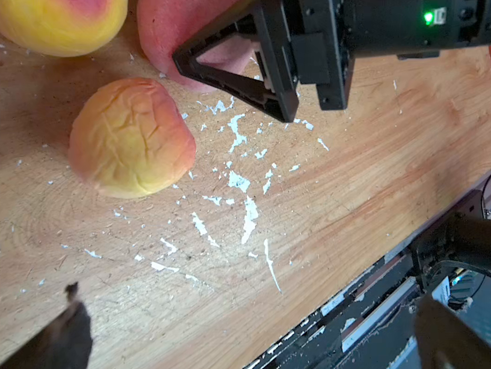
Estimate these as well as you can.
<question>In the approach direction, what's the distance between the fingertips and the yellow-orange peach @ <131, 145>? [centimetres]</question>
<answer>8.6 centimetres</answer>
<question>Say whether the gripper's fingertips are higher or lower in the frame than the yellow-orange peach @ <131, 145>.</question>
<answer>lower</answer>
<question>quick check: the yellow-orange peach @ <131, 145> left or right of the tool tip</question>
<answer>left</answer>
